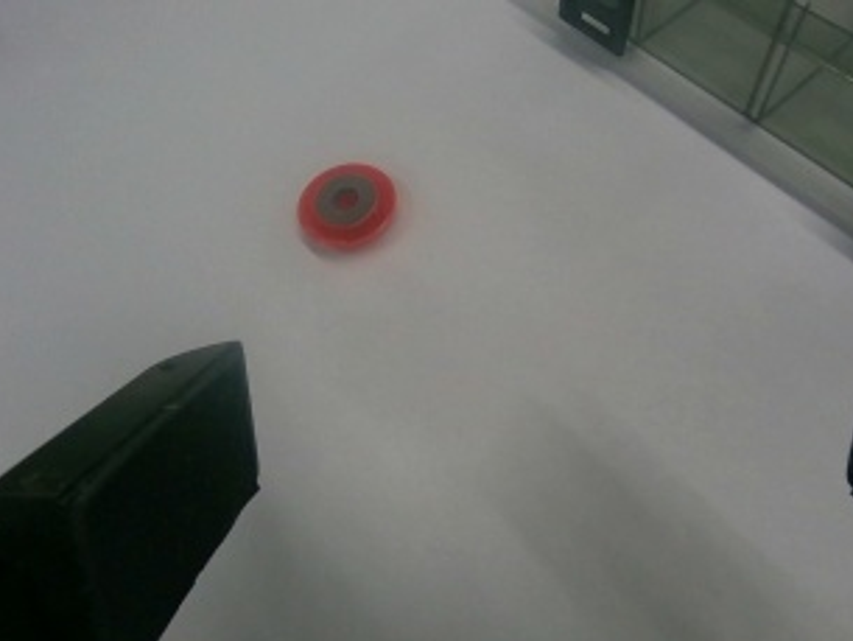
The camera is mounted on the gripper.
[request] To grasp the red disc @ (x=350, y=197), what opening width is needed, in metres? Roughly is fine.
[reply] About 0.03 metres, judging by the image.
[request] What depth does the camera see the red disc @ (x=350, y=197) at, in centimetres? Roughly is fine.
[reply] Approximately 18 centimetres.
